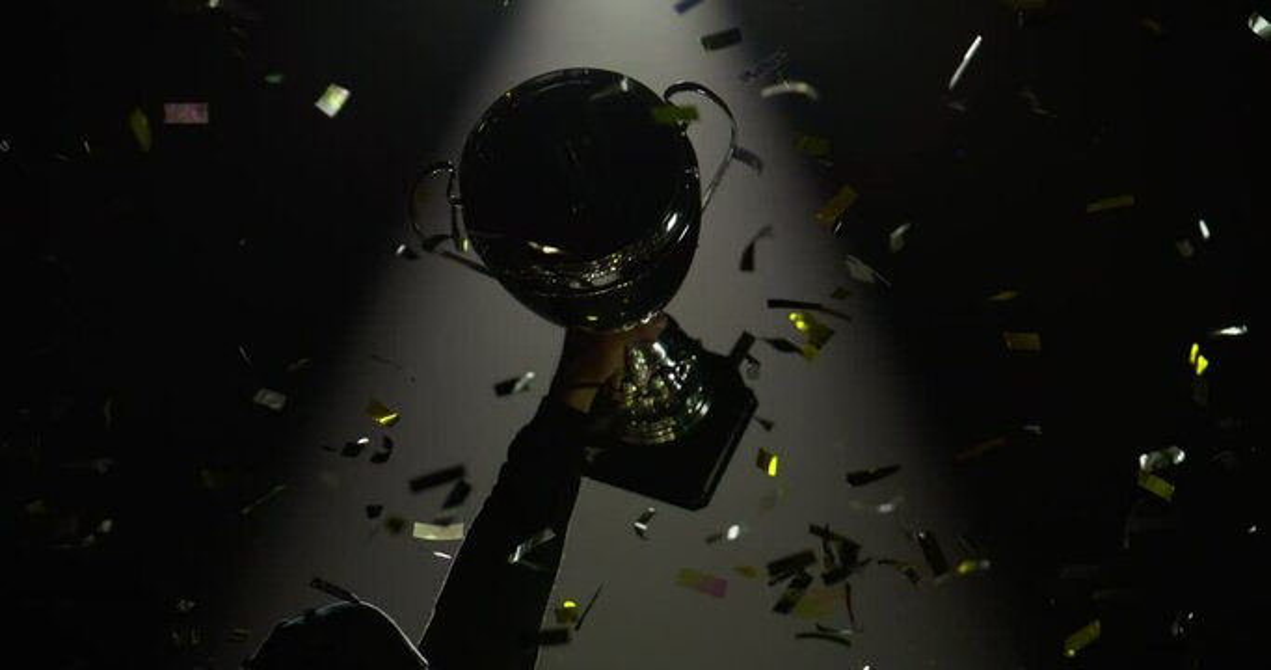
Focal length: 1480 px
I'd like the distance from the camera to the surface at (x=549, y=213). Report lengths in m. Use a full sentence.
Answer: The distance between the lens and the surface at (x=549, y=213) is 1.33 m.
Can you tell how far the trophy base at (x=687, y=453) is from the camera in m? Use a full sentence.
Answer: The range from the camera to the trophy base at (x=687, y=453) is 1.59 m.
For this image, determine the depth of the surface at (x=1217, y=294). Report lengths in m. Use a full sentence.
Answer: The distance from the camera to the surface at (x=1217, y=294) is 1.61 m.
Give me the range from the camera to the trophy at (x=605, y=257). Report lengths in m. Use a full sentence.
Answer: The trophy at (x=605, y=257) has a depth from the camera of 1.32 m.
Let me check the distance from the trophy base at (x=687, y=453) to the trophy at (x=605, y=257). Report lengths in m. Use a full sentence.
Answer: The distance from the trophy base at (x=687, y=453) to the trophy at (x=605, y=257) is 0.35 m.
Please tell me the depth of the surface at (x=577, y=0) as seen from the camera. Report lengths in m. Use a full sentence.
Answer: The surface at (x=577, y=0) is at a depth of 1.88 m.
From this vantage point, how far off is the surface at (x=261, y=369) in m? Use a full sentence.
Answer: The range from the camera to the surface at (x=261, y=369) is 1.73 m.
